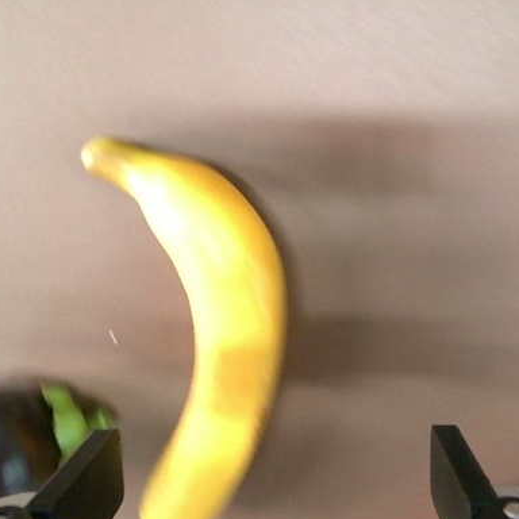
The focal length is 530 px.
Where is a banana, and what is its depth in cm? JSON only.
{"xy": [219, 245], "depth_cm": 19.7}
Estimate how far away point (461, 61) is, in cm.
19.9
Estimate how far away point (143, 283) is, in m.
0.238
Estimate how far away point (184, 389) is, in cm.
25.3
